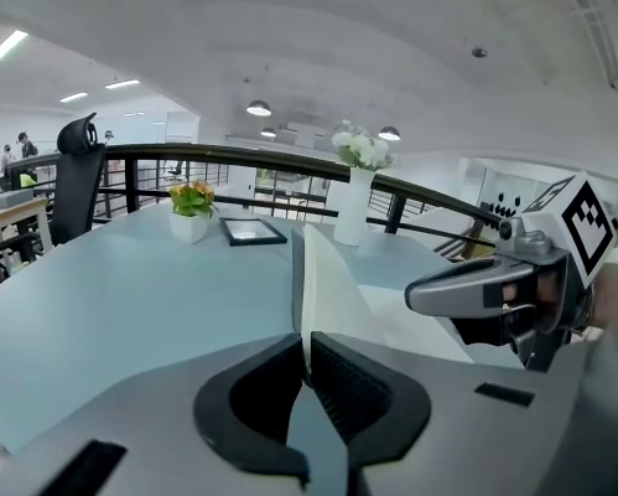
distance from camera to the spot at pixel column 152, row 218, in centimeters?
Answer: It's roughly 47.0 centimeters from the lens.
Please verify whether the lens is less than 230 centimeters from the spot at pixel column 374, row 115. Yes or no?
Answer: no
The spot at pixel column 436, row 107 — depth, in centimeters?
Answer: The depth is 315.5 centimeters.
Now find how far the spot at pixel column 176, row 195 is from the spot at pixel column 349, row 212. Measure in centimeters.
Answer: Roughly 46.8 centimeters in a straight line.
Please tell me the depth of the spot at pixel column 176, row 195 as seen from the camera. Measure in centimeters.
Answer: That's 33.5 centimeters.
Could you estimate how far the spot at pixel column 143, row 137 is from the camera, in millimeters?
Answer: I'd say 3223 millimeters.
